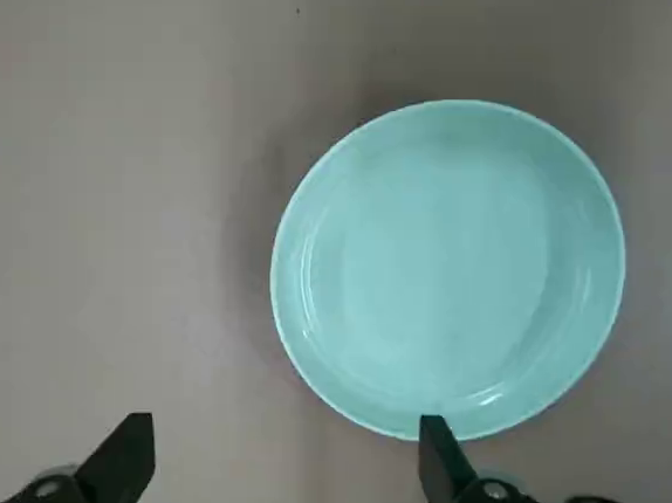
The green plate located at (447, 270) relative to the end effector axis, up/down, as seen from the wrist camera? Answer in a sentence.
In the gripper's frame, the green plate located at (447, 270) sits relative to its pointing line, up or down, at 3.7 centimeters up.
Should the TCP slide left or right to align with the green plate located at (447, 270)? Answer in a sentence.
Compared with the jaws, the green plate located at (447, 270) is off to the right.
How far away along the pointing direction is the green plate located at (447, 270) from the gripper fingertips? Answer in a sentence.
In the gripper's forward direction, the gap from the tips to the green plate located at (447, 270) measures 12.6 centimeters.
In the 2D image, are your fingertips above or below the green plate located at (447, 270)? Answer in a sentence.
In the 2D image, the fingertips are below the green plate located at (447, 270).
